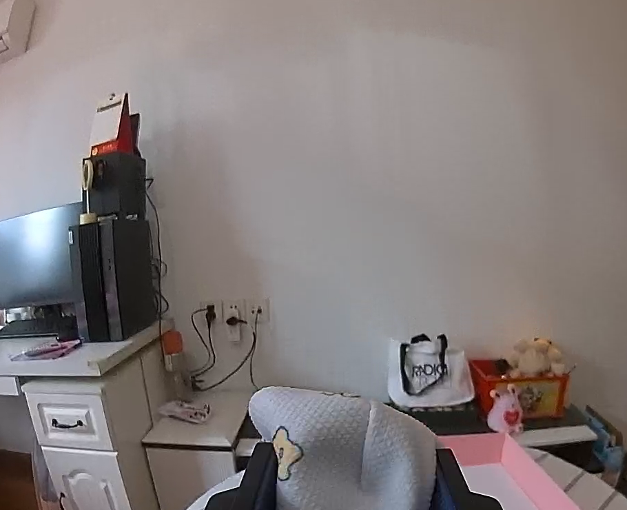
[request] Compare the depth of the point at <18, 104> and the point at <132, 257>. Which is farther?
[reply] the point at <18, 104>
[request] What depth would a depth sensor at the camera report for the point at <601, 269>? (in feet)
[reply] approx. 5.2 feet
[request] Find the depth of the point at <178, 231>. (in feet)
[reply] approx. 5.3 feet
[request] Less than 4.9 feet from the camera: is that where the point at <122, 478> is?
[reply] yes
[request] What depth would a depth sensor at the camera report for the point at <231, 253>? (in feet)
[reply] approx. 5.3 feet
